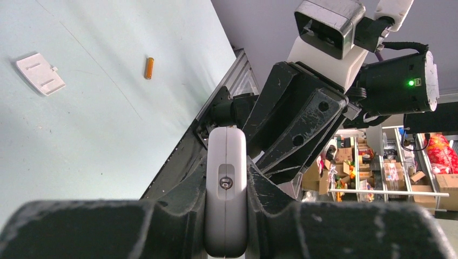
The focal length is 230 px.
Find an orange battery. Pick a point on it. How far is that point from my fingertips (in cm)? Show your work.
Where the fingertips would meet: at (228, 159), depth ≈ 14.9 cm
Orange battery: at (150, 63), depth ≈ 45.1 cm
Forward = object depth - fingertip depth = 45.1 - 14.9 = 30.2 cm
Right of the fingertips ≈ -15.5 cm
Down from the fingertips ≈ -14.9 cm
Distance = √(forward² + right² + down²) = √(30.2² + (-15.5)² + (-14.9)²) = 37.1 cm
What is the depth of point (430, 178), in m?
3.228
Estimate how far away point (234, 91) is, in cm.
72.9
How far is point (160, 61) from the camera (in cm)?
48.3
